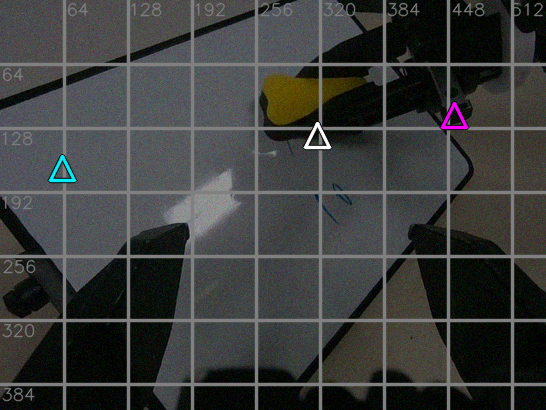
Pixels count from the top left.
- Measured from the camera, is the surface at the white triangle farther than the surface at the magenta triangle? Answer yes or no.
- Yes
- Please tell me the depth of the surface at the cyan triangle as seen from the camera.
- 6.4 in
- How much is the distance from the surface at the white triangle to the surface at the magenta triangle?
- 3.5 in
